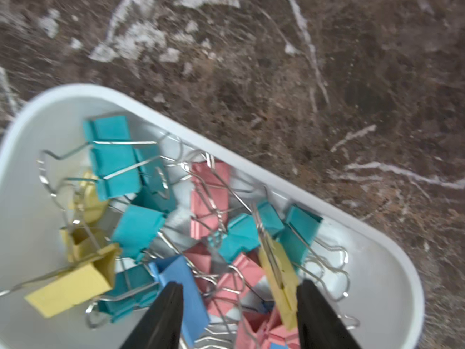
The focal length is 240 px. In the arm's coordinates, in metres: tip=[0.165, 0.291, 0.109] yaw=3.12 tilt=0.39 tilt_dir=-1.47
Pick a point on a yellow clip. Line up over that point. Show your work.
Yellow clip: pixel (278, 277)
Where the gripper would land: (243, 226)
Gap right in the picture ~ 0.023 m
Gap up in the picture ~ -0.024 m
Picture right, in the arm's axes = (cos(yaw), sin(yaw)) = (cos(3.12), sin(3.12)) = (-1.000, 0.022)
Picture up, in the arm's axes = (-sin(yaw), cos(yaw)) = (-0.022, -1.000)
Move = gap right * picture right + gap up * picture up = 0.023 * (-1.000, 0.022) + (-0.024) * (-0.022, -1.000) = (-0.022, 0.025) m
Target = tip + move = (0.165, 0.291) + (-0.022, 0.025) = (0.143, 0.316) m
Length of the move = sqrt((-0.022)**2 + 0.025**2) = 0.033 m
Already lined up (within 0.02 m)? 0.033 >= 0.02, so no
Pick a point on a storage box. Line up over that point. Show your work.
Storage box: pixel (8, 174)
Where the gripper would land: (243, 226)
Gap right in the picture ~ -0.127 m
Gap up in the picture ~ 0.039 m
Picture right, in the arm's axes = (cos(yaw), sin(yaw)) = (cos(3.12), sin(3.12)) = (-1.000, 0.022)
Picture up, in the arm's axes = (-sin(yaw), cos(yaw)) = (-0.022, -1.000)
Move = gap right * picture right + gap up * picture up = -0.127 * (-1.000, 0.022) + 0.039 * (-0.022, -1.000) = (0.126, -0.042) m
Target = tip + move = (0.165, 0.291) + (0.126, -0.042) = (0.291, 0.249) m
Length of the move = sqrt(0.126**2 + (-0.042)**2) = 0.133 m
Already lined up (within 0.02 m)? 0.133 >= 0.02, so no
